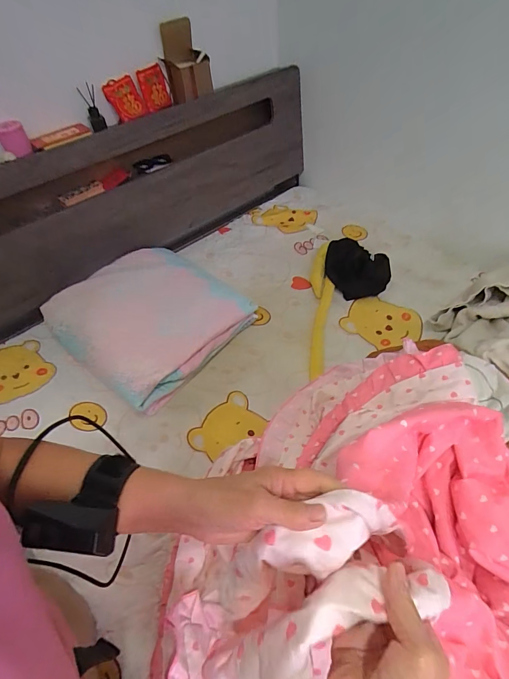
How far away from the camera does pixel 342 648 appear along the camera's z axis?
26.2 centimetres

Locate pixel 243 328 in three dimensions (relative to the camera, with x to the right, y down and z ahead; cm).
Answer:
(-3.5, -3.5, 115.5)

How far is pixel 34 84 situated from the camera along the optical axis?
106.4 cm

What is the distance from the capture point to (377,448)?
1.546ft

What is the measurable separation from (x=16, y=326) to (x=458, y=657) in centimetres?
134.0

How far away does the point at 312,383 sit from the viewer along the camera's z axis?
920mm

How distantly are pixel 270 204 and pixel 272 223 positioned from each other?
125mm

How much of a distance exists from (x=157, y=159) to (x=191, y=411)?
86.6 centimetres

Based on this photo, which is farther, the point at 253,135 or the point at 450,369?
the point at 253,135

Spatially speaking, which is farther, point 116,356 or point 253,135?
point 253,135

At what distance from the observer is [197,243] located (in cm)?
144.9

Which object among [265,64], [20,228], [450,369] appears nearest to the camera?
[450,369]

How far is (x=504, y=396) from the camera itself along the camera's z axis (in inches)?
29.21

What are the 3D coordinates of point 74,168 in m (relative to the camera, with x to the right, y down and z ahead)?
(-0.544, -0.517, 1.072)

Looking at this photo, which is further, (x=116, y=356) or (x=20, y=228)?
(x=20, y=228)

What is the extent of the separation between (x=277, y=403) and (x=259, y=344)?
0.780 feet

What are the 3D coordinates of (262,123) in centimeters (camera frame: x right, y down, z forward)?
(3.1, -86.4, 141.6)

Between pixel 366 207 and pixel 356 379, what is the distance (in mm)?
878

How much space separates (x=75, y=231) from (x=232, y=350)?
62.8 centimetres

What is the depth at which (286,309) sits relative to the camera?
1.219m

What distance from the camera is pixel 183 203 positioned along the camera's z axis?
130.6 cm

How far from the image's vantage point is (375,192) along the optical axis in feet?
4.498

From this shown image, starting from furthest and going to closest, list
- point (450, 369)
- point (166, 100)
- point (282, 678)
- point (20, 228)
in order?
point (166, 100), point (20, 228), point (450, 369), point (282, 678)
